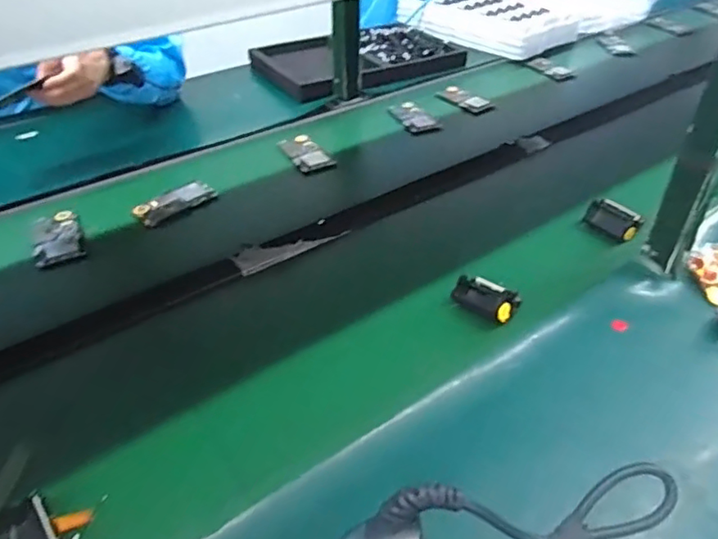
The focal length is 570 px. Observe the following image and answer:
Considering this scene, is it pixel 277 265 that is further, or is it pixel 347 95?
pixel 347 95

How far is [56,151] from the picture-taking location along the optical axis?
1.113m

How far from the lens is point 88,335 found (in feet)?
2.247

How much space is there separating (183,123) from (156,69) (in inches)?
5.96

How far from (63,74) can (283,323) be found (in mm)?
500

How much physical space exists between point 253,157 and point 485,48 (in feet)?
2.143

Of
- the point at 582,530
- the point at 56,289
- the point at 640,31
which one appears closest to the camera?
the point at 582,530

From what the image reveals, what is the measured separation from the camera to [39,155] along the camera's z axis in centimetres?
109.7

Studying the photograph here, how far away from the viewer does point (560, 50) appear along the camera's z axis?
56.86 inches

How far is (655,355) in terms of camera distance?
663 millimetres

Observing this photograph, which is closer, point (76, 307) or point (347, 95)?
point (76, 307)

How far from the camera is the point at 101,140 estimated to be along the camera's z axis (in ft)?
3.746

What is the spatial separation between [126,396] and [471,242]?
49.2 cm

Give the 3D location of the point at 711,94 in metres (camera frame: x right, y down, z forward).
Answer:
(0.379, -0.188, 0.610)

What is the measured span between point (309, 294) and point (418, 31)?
0.876 metres

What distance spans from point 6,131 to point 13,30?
101.6 cm

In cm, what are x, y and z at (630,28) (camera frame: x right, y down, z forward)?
(75.0, -66.6, 156.9)

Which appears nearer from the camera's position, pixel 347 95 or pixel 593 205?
pixel 593 205

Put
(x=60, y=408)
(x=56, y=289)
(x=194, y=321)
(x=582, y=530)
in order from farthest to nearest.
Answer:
(x=56, y=289) > (x=194, y=321) > (x=60, y=408) > (x=582, y=530)

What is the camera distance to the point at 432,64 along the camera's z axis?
4.192ft

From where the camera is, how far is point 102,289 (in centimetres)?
82.6

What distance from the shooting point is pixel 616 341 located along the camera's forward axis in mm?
668

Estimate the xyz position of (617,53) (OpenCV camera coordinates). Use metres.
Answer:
(0.664, -0.554, 1.458)
